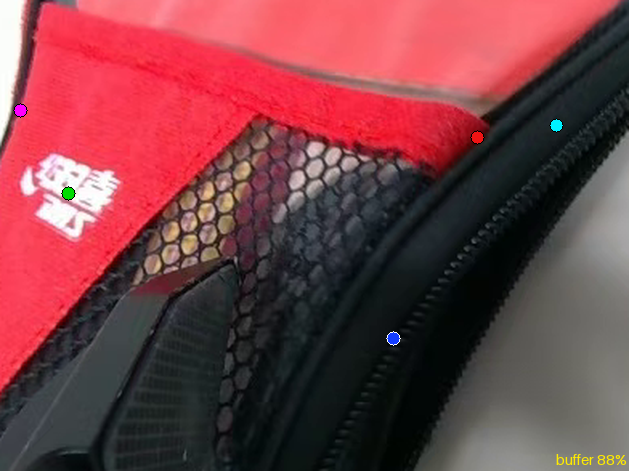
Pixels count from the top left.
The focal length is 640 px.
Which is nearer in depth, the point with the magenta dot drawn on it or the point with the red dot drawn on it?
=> The point with the red dot drawn on it.
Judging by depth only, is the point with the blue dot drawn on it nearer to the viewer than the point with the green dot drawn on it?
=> Yes.
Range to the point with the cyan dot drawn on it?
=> Around 101 mm.
